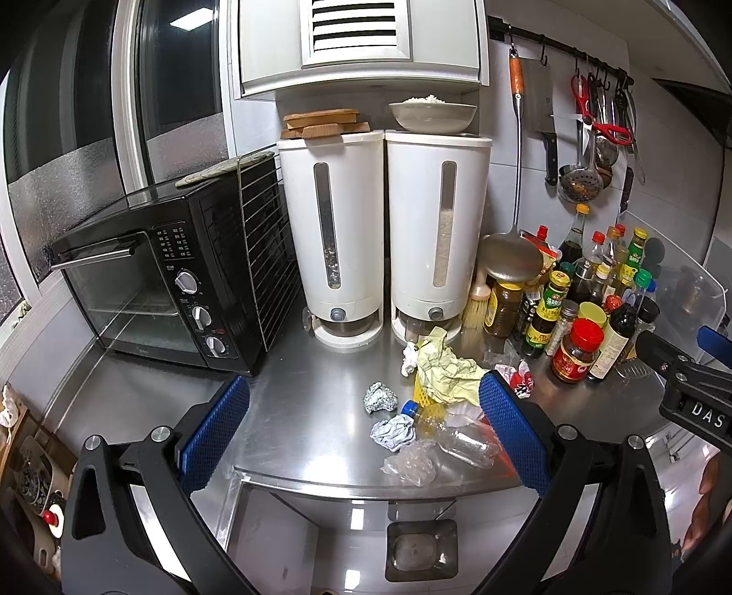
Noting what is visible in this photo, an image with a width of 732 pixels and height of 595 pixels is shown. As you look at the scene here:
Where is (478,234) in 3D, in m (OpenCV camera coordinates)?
(0.185, -0.099, 0.430)

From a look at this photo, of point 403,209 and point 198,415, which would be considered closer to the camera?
point 198,415

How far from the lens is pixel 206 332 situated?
0.419m

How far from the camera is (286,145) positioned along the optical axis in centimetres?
34.3

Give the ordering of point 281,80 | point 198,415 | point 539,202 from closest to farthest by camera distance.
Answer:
1. point 198,415
2. point 281,80
3. point 539,202

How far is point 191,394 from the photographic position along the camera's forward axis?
451 mm

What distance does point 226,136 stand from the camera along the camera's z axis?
0.594 metres

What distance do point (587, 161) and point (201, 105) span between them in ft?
3.177

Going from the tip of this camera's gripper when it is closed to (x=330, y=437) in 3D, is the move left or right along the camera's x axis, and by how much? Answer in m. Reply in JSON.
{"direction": "left", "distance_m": 0.055}

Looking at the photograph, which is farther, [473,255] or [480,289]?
[480,289]

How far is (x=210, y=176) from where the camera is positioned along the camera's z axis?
0.366 meters

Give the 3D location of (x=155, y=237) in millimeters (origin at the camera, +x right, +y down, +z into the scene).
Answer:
(-305, -82, 318)

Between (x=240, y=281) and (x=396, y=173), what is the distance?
0.996 ft

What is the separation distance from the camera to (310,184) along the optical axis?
0.365 m

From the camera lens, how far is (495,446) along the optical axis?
13.95 inches

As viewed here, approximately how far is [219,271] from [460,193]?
14.49 inches

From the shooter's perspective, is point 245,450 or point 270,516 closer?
point 245,450

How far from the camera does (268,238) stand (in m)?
0.503

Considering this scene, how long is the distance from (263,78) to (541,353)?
2.431ft

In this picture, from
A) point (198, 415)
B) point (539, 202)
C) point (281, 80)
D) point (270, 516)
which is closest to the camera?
point (198, 415)

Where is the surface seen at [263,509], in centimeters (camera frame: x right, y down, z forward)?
(-19.4, 40.7, 39.1)

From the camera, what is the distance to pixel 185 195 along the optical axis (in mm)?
291

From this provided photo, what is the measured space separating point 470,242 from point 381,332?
0.875 feet

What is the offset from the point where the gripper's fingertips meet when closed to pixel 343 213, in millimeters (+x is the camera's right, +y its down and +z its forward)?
(-32, -151, 258)

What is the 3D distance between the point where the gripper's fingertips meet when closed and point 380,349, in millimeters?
425

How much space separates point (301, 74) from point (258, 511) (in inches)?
29.95

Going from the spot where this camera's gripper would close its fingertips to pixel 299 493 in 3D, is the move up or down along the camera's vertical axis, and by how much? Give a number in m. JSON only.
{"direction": "down", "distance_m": 0.244}
